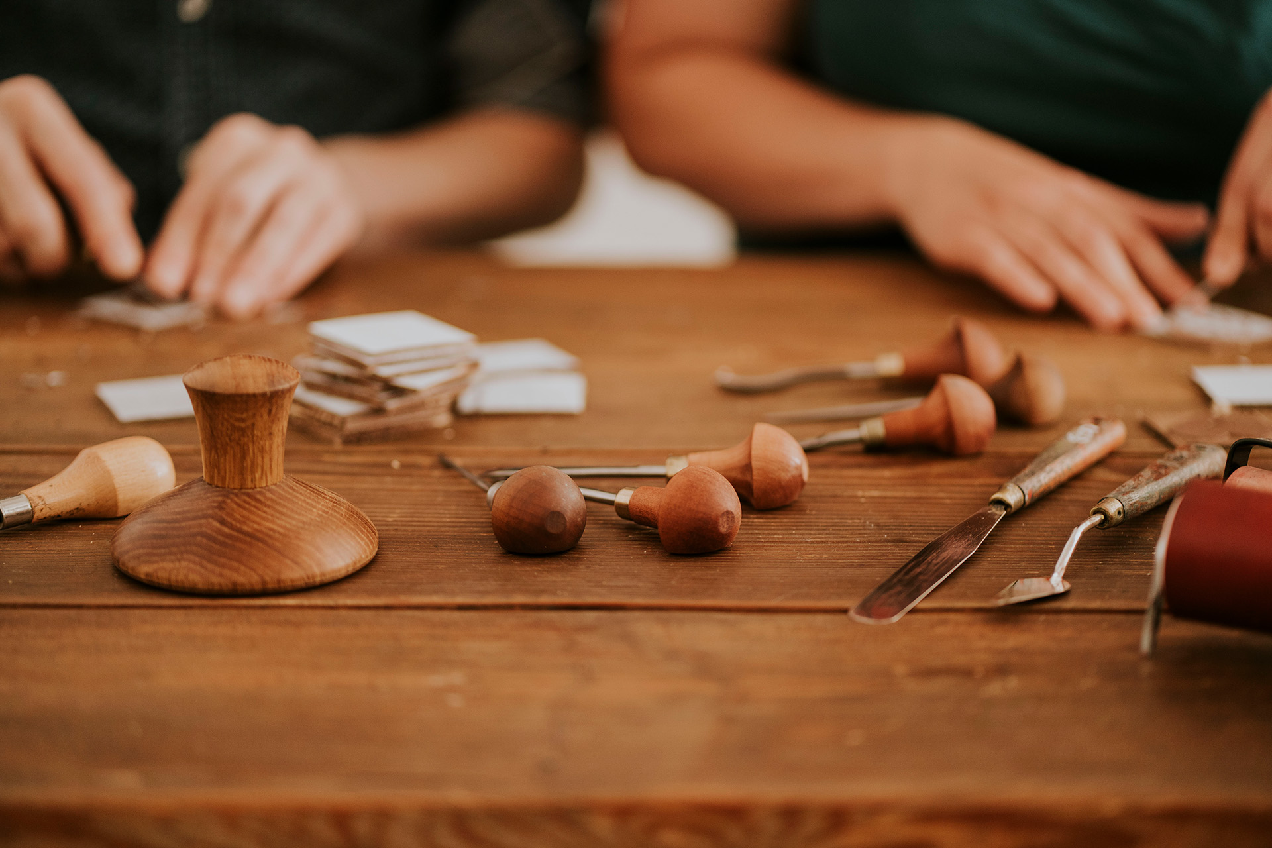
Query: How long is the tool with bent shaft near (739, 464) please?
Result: 4.9 inches
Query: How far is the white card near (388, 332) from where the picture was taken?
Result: 25.2 inches
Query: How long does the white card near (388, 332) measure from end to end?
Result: 2.9 inches
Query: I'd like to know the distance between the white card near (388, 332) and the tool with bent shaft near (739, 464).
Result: 7.2 inches
